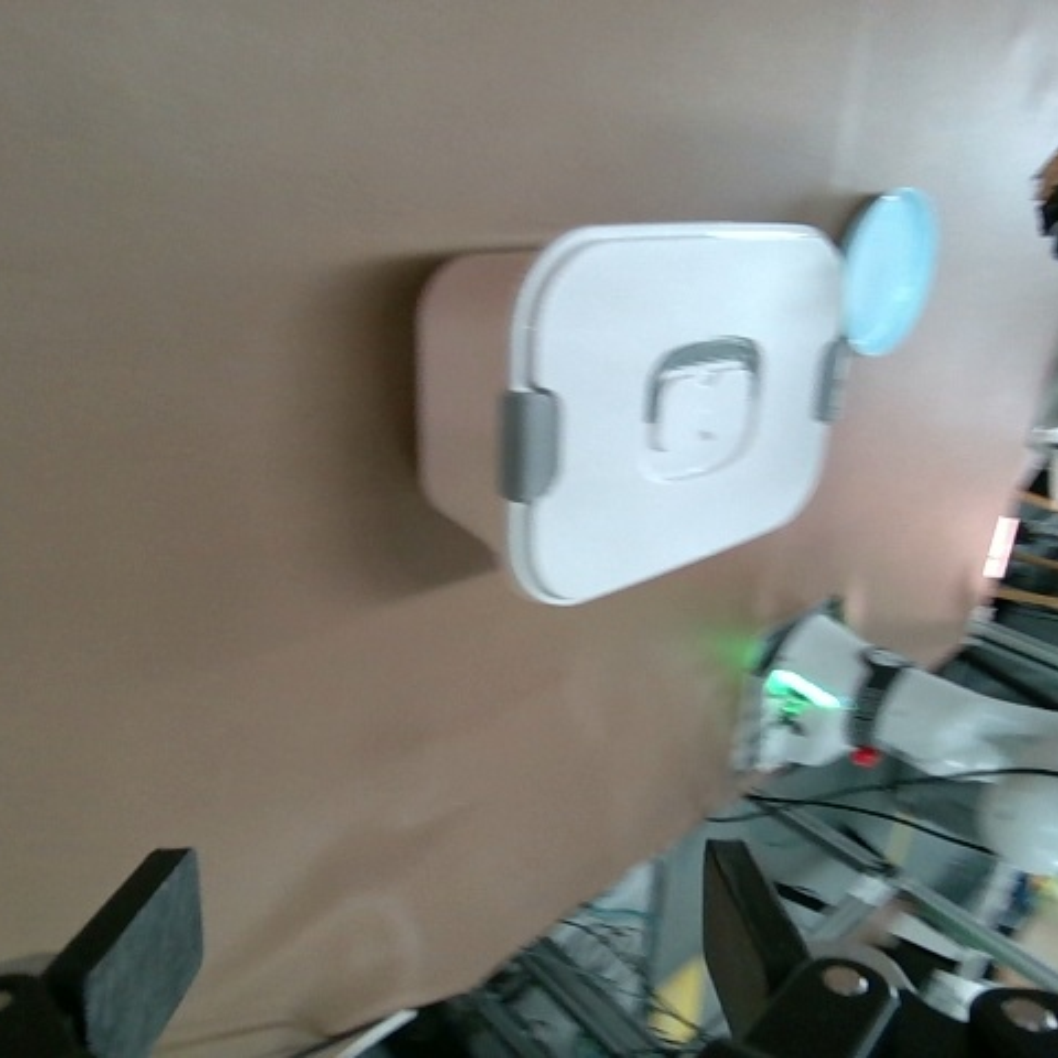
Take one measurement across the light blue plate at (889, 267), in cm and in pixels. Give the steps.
Actual span ≈ 18.2 cm
Edge pixels: (888, 190), (888, 351)
Span in pixels = 351 - 190 = 161 px
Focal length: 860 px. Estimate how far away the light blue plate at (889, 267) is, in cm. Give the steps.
Depth = focal length · actual span / span in pixels = 860 · 18.2 / 161 = 97.2 cm
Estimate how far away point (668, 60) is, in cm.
67.1
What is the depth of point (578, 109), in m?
0.631
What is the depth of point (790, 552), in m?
1.040
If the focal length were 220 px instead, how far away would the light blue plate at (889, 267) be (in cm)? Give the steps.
Depth = focal length · actual span / span in pixels = 220 · 18.2 / 161 = 24.9 cm
